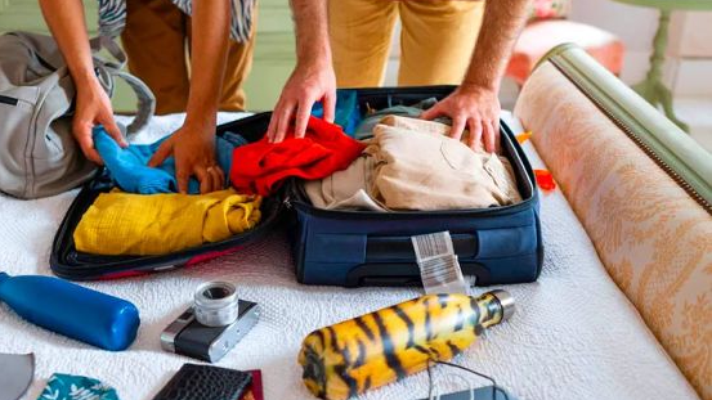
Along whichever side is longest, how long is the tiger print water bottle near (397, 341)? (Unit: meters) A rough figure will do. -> 0.3 m
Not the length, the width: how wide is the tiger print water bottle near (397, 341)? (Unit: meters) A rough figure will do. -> 0.1 m
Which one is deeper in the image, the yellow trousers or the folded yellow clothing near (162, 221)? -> the yellow trousers
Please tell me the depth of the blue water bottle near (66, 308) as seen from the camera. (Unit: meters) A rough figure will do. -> 1.9 m
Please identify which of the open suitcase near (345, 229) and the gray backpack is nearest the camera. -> the open suitcase
